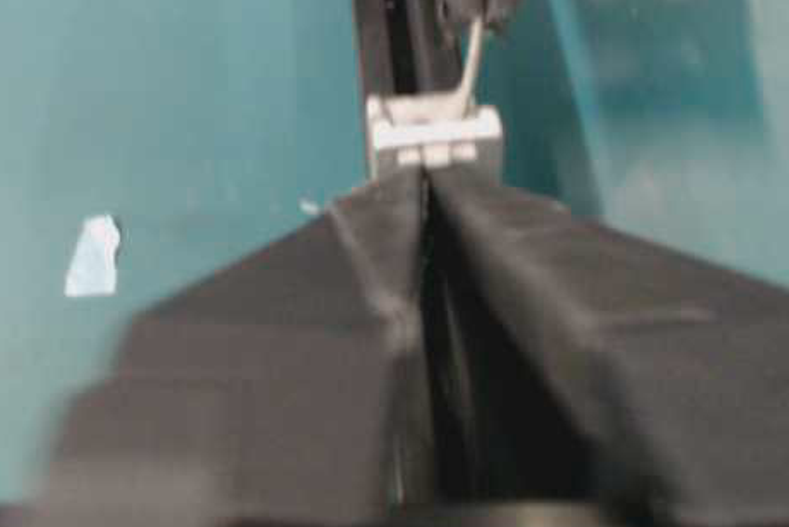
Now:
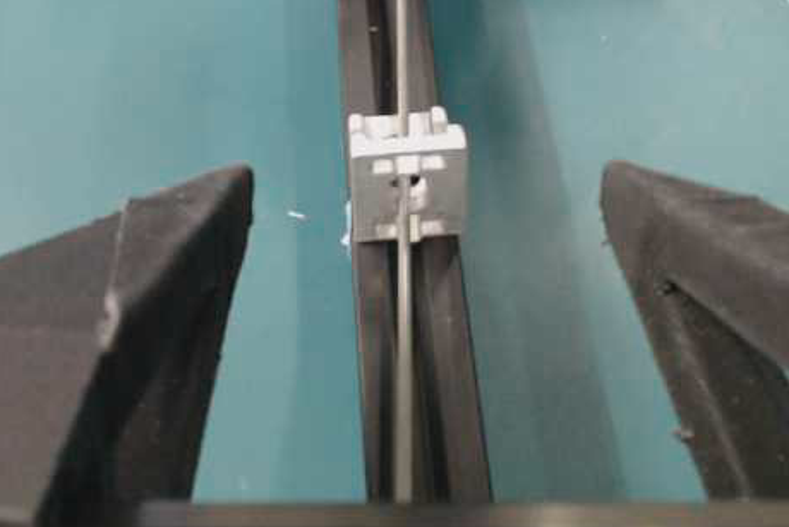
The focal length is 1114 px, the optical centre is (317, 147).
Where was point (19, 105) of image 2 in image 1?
[10, 92]
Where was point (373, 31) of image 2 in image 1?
[389, 7]
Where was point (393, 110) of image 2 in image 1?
[414, 90]
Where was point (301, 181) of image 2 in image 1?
[313, 169]
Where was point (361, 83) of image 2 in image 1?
[376, 60]
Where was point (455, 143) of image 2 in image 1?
[488, 130]
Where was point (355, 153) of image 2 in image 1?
[380, 144]
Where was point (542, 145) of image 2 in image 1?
[572, 126]
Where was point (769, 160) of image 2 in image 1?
out of view
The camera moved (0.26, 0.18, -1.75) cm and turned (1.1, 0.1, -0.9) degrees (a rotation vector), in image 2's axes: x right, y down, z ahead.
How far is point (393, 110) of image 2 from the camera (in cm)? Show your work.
In image 1: (414, 90)
Lens distortion: small
Without the rotation = (414, 90) rotated by (-1.1, -0.1, 0.9) degrees = (413, 113)
Shift in x = 413 − 393 = 20 px
Pixels from centre = 413 − 317 = 96 px
Depth = (focal length × move right − pixels from centre × move ahead) ÷ shift = (1114 × 0.26 − 96 × (-1.75)) ÷ 20 = (289.64 − (-168)) ÷ 20 = 457.64 ÷ 20 = 22.9 cm
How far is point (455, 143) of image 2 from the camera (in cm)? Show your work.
In image 1: (488, 130)
Lens distortion: small
Without the rotation = (488, 130) rotated by (-1.1, -0.1, 0.9) degrees = (486, 154)
Shift in x = 486 − 455 = 31 px
Pixels from centre = 486 − 317 = 169 px
Depth = (focal length × move right − pixels from centre × move ahead) ÷ shift = (1114 × 0.26 − 169 × (-1.75)) ÷ 31 = (289.64 − (-295.75)) ÷ 31 = 585.39 ÷ 31 = 18.9 cm
